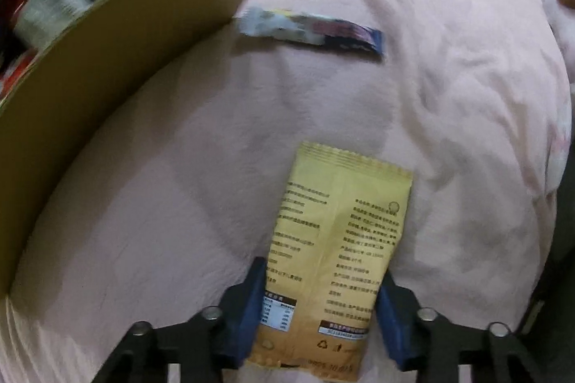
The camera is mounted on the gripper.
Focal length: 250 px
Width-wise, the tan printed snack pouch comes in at 47 mm.
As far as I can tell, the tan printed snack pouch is 98 mm from the camera.
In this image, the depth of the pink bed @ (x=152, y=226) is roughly 87 mm.
